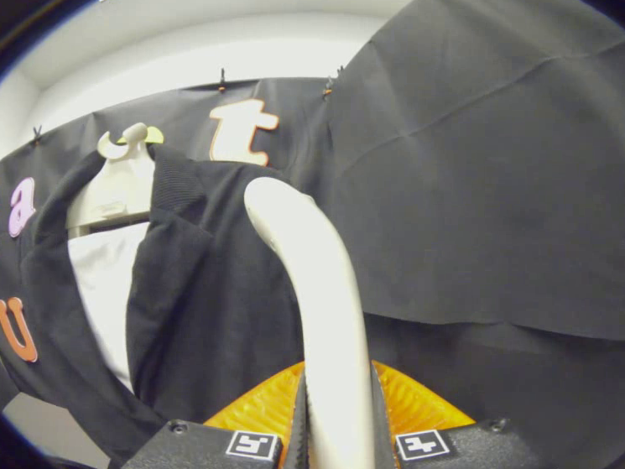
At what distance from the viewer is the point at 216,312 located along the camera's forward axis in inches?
8.51

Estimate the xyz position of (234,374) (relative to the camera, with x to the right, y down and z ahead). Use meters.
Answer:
(-0.075, 0.142, 0.206)

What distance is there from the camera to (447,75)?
0.322 m

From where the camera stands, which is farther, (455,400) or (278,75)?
(278,75)

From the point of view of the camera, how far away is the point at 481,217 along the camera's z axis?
1.008 feet

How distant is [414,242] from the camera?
43.0 centimetres

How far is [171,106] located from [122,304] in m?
0.788

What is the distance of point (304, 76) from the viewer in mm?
793

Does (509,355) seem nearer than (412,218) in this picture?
Yes

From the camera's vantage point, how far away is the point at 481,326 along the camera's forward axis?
307 mm

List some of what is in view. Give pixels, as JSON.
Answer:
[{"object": "white shirt", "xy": [106, 292]}]

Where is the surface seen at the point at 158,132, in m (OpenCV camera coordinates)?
(-0.483, -0.367, 0.671)

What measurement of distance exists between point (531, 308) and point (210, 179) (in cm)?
39.6

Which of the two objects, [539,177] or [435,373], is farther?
[435,373]

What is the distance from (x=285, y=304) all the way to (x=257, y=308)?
2.6 cm

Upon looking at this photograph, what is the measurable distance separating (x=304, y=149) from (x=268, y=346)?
67.8 cm

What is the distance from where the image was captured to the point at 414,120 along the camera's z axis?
413 millimetres

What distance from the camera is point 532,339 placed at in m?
0.227
